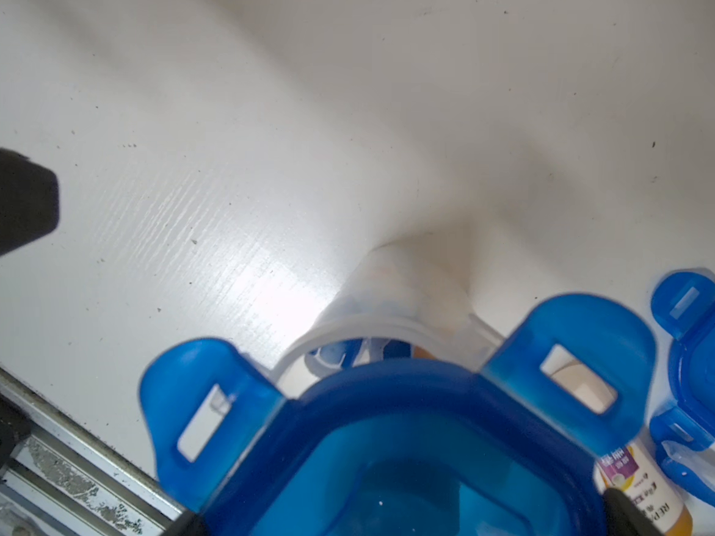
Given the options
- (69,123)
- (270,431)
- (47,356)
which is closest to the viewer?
(270,431)

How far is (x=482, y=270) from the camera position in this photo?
0.220 meters

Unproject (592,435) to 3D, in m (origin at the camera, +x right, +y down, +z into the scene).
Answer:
(0.045, 0.030, 0.073)

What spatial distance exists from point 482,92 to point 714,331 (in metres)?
0.174

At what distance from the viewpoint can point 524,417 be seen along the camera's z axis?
72 millimetres

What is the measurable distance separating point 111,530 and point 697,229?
0.386 meters

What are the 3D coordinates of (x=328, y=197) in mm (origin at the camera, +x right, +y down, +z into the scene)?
(-13, -34, 221)

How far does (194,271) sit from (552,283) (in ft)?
0.649

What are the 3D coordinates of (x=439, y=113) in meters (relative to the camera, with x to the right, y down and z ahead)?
(0.043, -0.073, 0.208)

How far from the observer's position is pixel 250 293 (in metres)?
0.235

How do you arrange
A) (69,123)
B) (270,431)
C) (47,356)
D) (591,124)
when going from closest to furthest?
(270,431)
(591,124)
(69,123)
(47,356)

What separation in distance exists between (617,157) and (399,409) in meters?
0.197

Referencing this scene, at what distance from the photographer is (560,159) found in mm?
205

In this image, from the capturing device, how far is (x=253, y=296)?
0.236 metres

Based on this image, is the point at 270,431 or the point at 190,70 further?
the point at 190,70

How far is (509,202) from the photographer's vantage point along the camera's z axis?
0.212 metres

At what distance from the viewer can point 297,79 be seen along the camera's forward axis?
0.213 meters

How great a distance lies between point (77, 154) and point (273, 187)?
0.102 meters

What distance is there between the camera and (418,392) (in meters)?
0.073

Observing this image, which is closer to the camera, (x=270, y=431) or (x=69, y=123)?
(x=270, y=431)

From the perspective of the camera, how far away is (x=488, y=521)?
75mm

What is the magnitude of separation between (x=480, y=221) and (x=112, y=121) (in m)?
0.195

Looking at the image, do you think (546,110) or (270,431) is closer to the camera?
(270,431)
